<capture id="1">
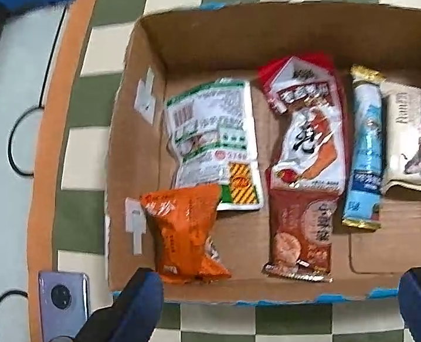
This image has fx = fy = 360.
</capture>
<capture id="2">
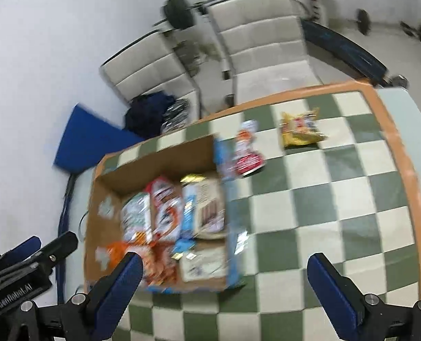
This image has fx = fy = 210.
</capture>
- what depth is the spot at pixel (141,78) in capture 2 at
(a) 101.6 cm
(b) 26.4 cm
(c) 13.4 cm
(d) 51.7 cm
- (a)
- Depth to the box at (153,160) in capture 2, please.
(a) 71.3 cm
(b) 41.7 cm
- (b)
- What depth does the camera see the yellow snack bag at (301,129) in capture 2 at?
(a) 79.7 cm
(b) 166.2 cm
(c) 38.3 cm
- (c)
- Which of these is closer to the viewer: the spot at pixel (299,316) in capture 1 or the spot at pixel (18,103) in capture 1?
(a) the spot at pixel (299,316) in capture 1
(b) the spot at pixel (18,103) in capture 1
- (a)
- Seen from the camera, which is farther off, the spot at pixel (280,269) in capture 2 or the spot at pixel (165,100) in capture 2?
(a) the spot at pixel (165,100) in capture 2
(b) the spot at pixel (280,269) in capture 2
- (a)
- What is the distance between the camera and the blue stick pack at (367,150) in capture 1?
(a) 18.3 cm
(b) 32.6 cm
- (b)
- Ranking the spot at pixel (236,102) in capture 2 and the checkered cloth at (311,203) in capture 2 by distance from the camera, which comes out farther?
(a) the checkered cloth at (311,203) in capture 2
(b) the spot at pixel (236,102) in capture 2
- (b)
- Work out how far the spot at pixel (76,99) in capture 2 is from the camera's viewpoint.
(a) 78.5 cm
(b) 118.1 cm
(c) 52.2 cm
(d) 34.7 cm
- (a)
